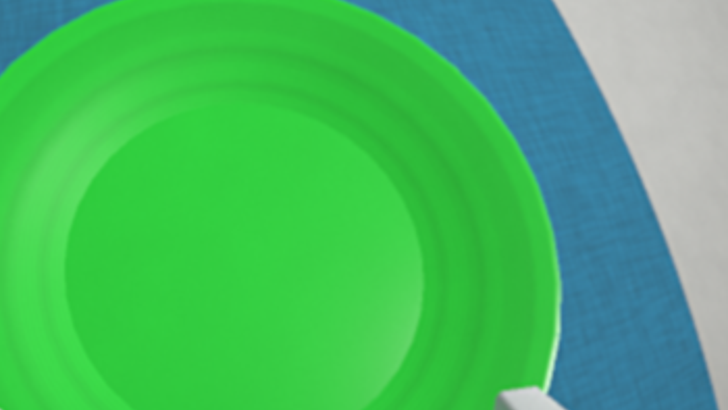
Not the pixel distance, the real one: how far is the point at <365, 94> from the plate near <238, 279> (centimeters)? Roughly 9.1 cm
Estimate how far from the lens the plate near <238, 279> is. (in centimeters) Roughly 20.8 cm
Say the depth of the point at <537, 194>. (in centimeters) Roughly 23.5 cm
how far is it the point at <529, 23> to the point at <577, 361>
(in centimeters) Roughly 17.1 cm
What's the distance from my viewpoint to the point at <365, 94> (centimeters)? Roughly 24.5 cm
